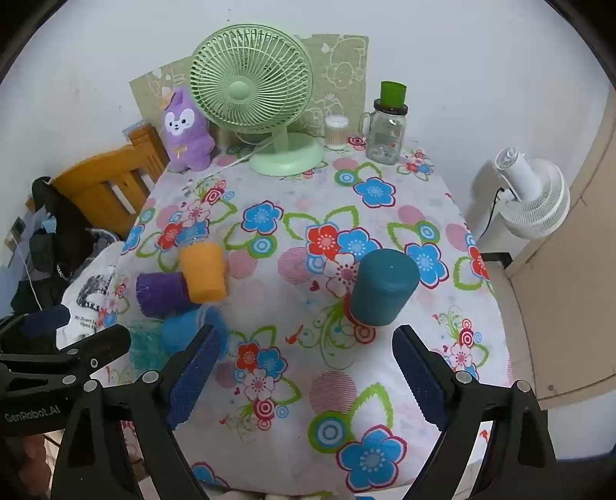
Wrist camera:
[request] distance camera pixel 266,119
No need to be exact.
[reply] Approx. 338 millimetres.
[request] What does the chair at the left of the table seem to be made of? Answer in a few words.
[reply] Wood
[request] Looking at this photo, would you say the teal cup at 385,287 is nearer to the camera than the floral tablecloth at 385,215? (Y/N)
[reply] Y.
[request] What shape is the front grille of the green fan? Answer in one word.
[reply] Round
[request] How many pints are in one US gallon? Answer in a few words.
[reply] Eight pints
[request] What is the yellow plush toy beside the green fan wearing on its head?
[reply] The plush toy beside the green fan is purple, not yellow.
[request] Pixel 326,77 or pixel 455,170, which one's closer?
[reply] Pixel 326,77.
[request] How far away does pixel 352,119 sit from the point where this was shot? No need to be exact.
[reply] Approx. 518 millimetres.
